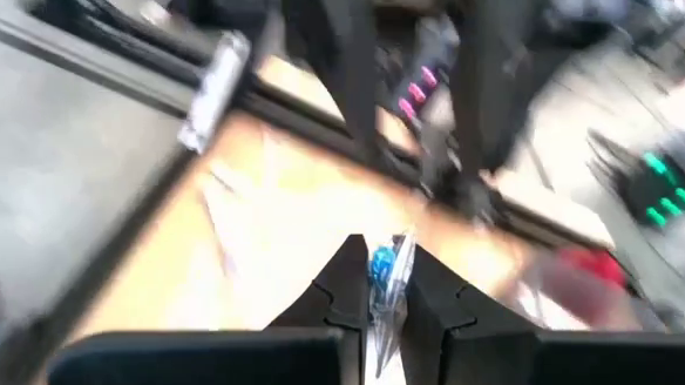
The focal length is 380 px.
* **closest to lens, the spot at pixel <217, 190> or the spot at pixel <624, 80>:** spot at pixel <217, 190>
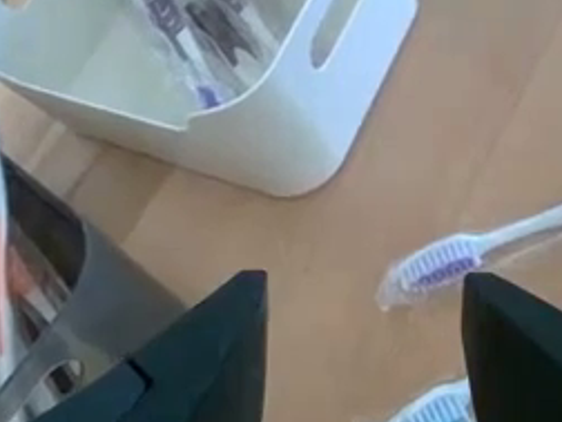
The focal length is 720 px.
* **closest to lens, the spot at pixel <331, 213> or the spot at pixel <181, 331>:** spot at pixel <181, 331>
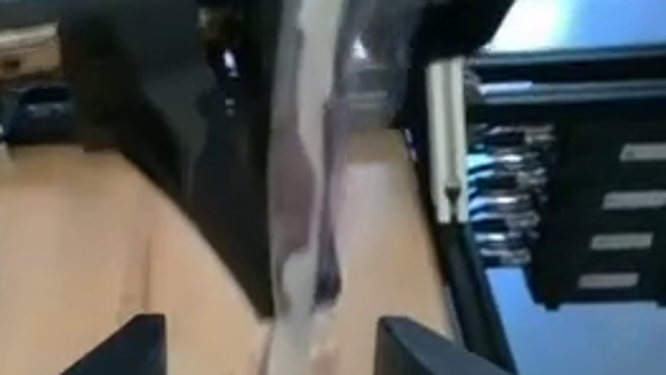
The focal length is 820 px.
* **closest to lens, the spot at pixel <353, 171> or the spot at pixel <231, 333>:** spot at pixel <231, 333>
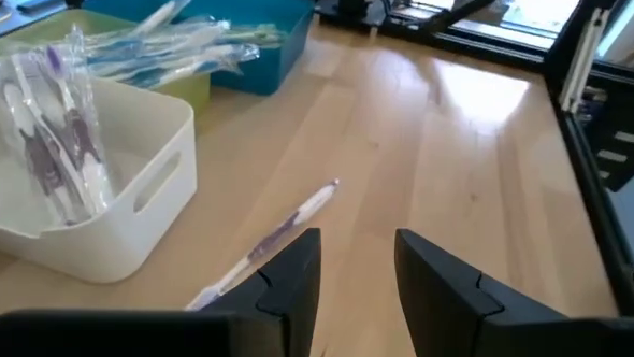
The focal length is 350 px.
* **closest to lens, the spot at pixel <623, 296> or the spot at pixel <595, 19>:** spot at pixel <623, 296>
